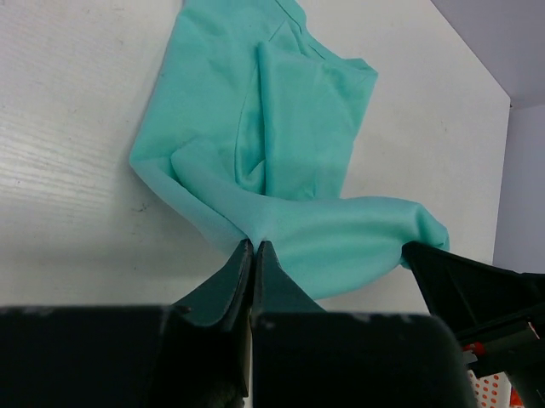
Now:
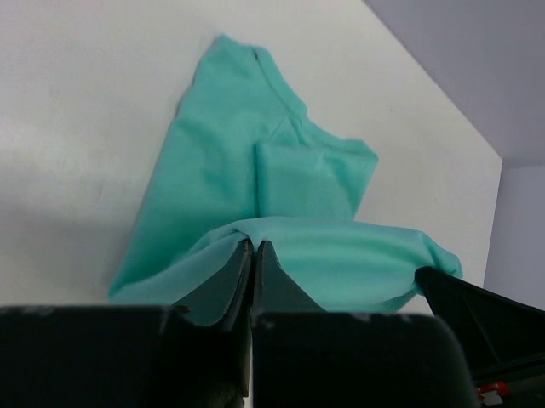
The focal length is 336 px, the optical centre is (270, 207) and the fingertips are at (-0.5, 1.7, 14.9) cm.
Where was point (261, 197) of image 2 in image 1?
[264, 96]
